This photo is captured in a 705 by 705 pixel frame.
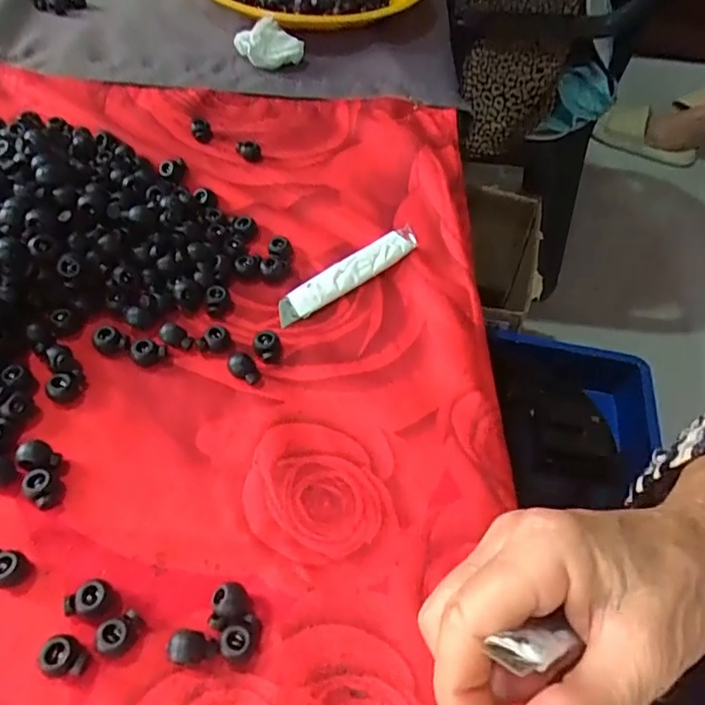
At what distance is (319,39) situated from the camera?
49.7 cm

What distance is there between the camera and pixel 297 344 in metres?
0.331

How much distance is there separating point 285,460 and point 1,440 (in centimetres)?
13.7

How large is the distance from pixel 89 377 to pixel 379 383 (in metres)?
0.160

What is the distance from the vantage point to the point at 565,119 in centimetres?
78.6

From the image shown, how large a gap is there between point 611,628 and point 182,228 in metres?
0.303

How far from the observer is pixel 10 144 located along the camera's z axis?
35.4cm

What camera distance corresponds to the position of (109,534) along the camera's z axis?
0.865ft

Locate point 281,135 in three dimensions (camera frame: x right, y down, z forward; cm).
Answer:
(-5.7, -17.5, 45.5)

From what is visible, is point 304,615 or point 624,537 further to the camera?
point 304,615

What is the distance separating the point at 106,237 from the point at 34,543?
0.568 feet

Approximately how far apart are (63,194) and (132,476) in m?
0.179

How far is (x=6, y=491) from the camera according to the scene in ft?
0.872

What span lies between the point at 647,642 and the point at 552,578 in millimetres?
33

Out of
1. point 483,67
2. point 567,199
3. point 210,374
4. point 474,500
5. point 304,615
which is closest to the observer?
point 304,615

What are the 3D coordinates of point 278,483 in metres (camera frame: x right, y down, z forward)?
(-0.036, 0.064, 0.275)

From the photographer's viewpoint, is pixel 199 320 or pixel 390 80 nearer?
pixel 199 320

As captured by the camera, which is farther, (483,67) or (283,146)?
(483,67)

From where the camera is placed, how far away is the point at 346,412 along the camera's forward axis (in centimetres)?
30.7

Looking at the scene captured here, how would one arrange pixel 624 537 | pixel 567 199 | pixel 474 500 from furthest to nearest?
pixel 567 199
pixel 474 500
pixel 624 537

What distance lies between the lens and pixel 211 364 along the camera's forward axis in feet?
1.042

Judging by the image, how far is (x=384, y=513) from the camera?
0.272m

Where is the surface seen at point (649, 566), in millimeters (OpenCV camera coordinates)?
(100, 72, 189)
